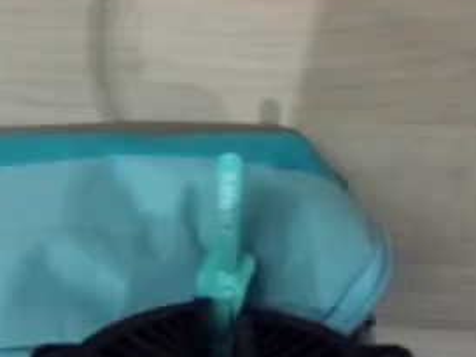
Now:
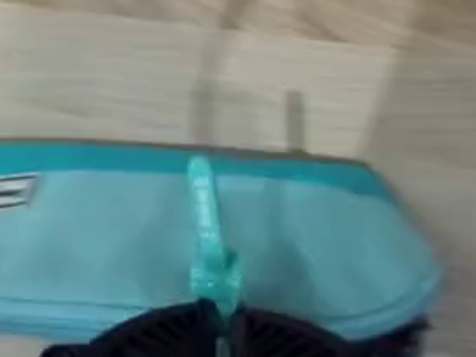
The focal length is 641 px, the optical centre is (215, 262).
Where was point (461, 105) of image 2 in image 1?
[395, 54]
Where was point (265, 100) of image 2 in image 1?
[175, 65]
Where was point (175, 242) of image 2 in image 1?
[80, 250]
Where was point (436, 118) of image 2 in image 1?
[369, 70]
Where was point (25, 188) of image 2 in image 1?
out of view
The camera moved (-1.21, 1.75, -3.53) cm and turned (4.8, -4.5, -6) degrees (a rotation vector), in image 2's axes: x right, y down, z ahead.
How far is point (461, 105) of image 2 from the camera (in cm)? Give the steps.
Match in image 1: (395, 54)
Lens distortion: small
Corrected for the turn = (395, 54) rotated by (-4.8, 4.5, 6) degrees = (464, 130)
Parallax in y = 130 - 105 = 25 px
Pixels from centre = 130 - 262 = -132 px
Depth = (focal length * move down - pixels from centre * move ahead) / parallax = (641 * 1.75 - (-132) * (-3.53)) / 25 = (1121.75 - 465.96) / 25 = 655.79 / 25 = 26.2 cm
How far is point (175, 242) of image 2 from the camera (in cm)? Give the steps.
Match in image 1: (80, 250)
Lens distortion: small
Corrected for the turn = (80, 250) rotated by (-4.8, 4.5, 6) degrees = (131, 292)
Parallax in y = 292 - 242 = 50 px
Pixels from centre = 292 - 262 = 30 px
Depth = (focal length * move down - pixels from centre * move ahead) / parallax = (641 * 1.75 - 30 * (-3.53)) / 50 = (1121.75 - (-105.9)) / 50 = 1227.65 / 50 = 24.6 cm
